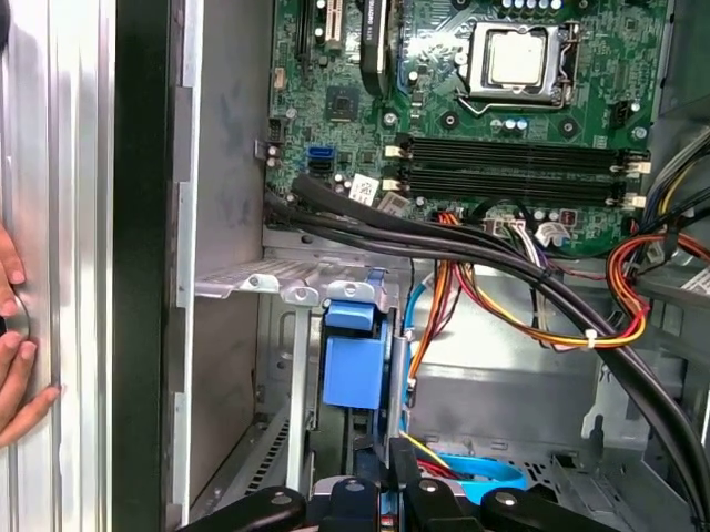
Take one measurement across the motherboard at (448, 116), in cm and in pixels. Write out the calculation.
Actual span ≈ 24.6 cm
Edges: (269, 106), (648, 129)
Span in pixels = √((648 - 269)² + (129 - 106)²) = 380 px
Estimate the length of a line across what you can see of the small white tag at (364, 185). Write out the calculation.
Actual span ≈ 1.4 cm
Edges: (359, 202), (368, 176)
Span in pixels = √((368 - 359)² + (202 - 176)²) = 28 px
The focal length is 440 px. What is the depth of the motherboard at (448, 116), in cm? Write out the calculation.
Distance = focal length · actual span / span in pixels = 440 · 24.6 / 380 = 28.5 cm
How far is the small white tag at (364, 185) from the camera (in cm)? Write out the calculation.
Distance = focal length · actual span / span in pixels = 440 · 1.4 / 28 = 22.0 cm
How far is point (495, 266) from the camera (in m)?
0.236
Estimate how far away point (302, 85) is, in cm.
29.3
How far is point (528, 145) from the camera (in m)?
0.280
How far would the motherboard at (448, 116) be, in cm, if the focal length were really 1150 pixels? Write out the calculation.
Distance = focal length · actual span / span in pixels = 1150 · 24.6 / 380 = 74.4 cm
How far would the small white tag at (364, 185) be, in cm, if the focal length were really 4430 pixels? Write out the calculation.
Distance = focal length · actual span / span in pixels = 4430 · 1.4 / 28 = 221.5 cm
